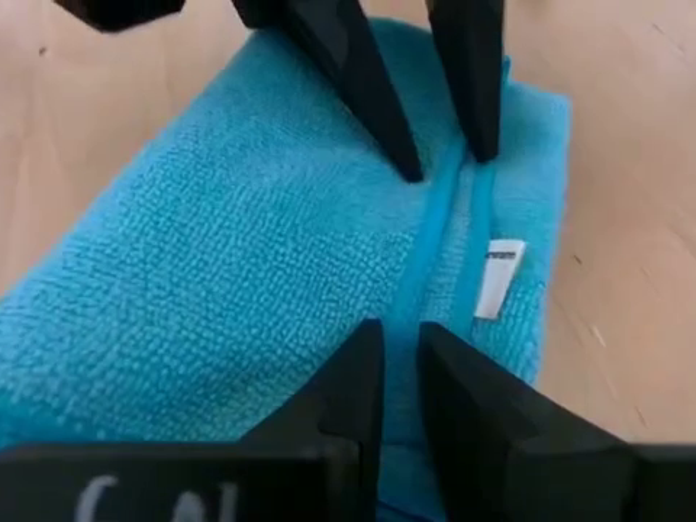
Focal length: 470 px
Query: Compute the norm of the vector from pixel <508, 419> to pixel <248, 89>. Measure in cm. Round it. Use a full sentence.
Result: Pixel <508, 419> and pixel <248, 89> are 12 centimetres apart.
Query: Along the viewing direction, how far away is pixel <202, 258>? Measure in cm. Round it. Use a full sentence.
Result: The camera sees pixel <202, 258> at a depth of 11 centimetres.
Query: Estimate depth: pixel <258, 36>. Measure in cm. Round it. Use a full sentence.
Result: The camera is separated from pixel <258, 36> by 15 centimetres.
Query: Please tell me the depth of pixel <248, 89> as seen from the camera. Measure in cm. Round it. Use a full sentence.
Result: The scene depth at pixel <248, 89> is 14 centimetres.
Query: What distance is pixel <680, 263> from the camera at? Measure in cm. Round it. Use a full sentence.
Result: The depth of pixel <680, 263> is 13 centimetres.
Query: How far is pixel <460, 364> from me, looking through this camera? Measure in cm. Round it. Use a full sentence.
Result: The distance from the camera to pixel <460, 364> comes out to 8 centimetres.
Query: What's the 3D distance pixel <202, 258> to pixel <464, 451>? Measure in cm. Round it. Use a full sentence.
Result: A straight line from pixel <202, 258> to pixel <464, 451> would be 7 centimetres long.
